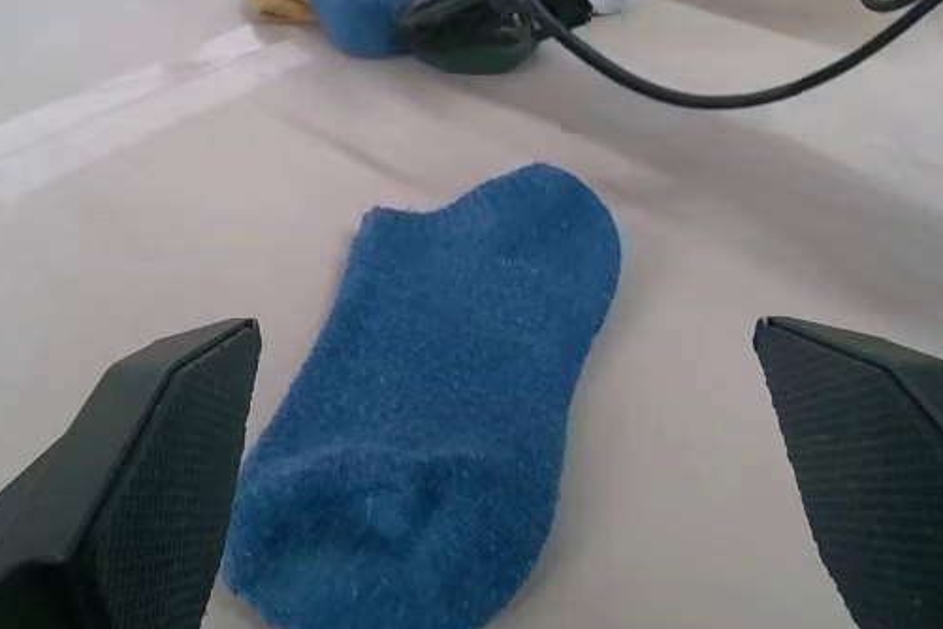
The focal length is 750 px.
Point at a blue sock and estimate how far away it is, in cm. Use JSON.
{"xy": [396, 496], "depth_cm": 16.9}
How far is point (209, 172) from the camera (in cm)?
30.1
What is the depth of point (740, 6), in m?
0.442
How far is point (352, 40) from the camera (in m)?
0.382
